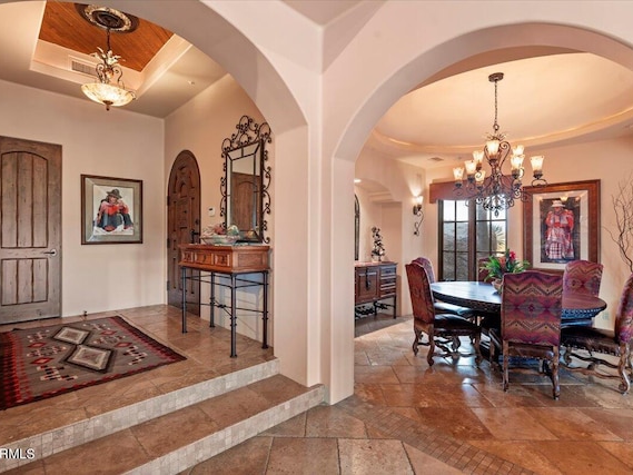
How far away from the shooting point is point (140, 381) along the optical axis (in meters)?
2.40

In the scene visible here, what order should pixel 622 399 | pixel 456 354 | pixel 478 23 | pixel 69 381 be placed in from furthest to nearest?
pixel 456 354, pixel 622 399, pixel 69 381, pixel 478 23

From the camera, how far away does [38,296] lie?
4.19 m

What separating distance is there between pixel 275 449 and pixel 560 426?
81.9 inches

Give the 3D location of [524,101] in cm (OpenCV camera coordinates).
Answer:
(240, -157, 378)

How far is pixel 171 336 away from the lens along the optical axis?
3487mm

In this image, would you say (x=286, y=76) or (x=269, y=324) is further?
(x=269, y=324)

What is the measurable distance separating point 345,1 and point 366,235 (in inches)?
166

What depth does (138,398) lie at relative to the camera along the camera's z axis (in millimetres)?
2129

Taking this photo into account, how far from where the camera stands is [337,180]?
2572mm

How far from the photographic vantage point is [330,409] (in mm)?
2516

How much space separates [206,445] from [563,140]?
5.91m

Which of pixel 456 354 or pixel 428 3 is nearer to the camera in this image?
pixel 428 3

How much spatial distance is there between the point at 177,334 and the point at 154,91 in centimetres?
318

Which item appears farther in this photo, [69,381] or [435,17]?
[69,381]

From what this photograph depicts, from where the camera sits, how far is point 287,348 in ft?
9.10

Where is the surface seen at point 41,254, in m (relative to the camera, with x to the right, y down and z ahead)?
(-3.66, 0.22, 4.22)

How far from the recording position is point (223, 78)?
3968 mm

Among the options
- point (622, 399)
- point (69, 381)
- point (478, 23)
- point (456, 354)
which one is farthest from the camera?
point (456, 354)

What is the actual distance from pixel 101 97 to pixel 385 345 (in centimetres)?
434

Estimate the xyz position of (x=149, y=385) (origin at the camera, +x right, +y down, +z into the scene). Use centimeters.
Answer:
(-122, 108, 233)

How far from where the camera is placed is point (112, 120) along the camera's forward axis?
4.76 m

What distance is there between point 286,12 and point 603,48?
1.96m
